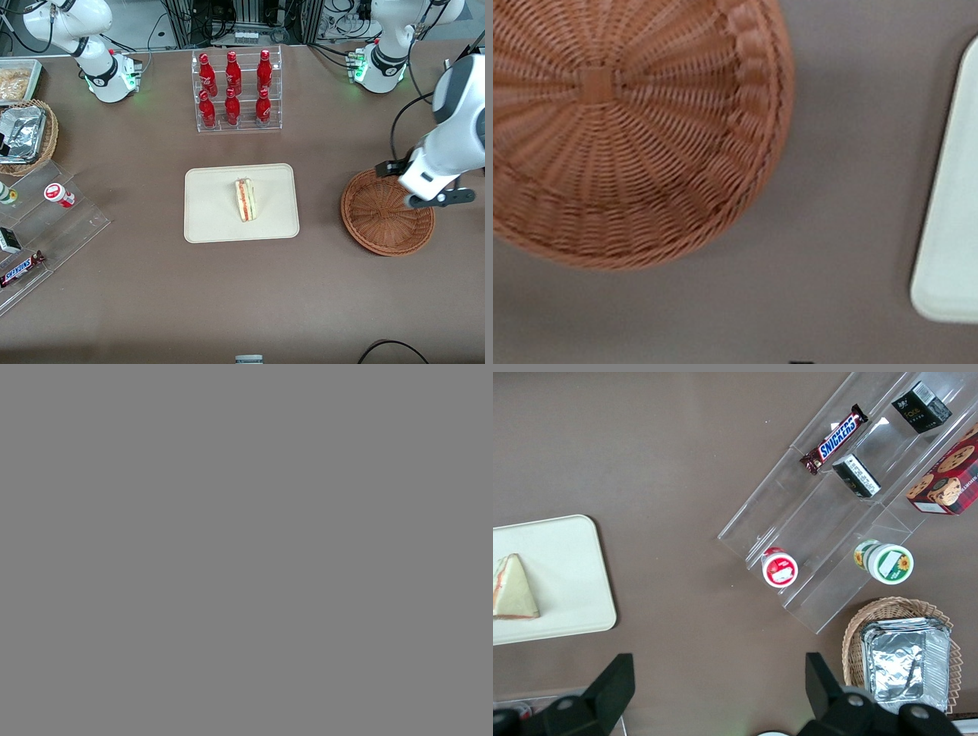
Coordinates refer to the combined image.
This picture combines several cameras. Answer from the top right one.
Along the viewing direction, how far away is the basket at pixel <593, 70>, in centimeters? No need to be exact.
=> 43 cm.
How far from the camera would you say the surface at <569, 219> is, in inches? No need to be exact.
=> 18 in.
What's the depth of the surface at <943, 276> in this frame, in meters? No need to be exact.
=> 0.53 m.
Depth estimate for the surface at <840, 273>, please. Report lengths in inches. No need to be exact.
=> 21 in.
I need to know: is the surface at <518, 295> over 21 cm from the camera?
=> Yes.
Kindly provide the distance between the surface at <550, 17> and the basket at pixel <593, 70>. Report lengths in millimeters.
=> 51 mm.
